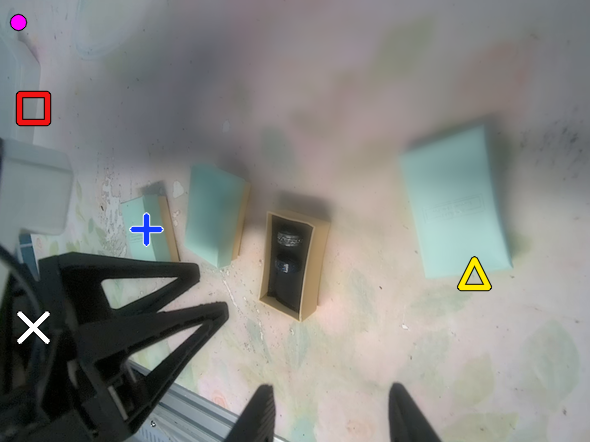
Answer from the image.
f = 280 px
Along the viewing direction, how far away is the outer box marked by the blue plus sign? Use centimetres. 33.0 cm
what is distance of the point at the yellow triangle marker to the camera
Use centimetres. 17.7 cm
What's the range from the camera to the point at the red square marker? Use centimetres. 51.4 cm
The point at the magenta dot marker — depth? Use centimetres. 51.2 cm
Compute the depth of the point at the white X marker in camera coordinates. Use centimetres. 13.5 cm
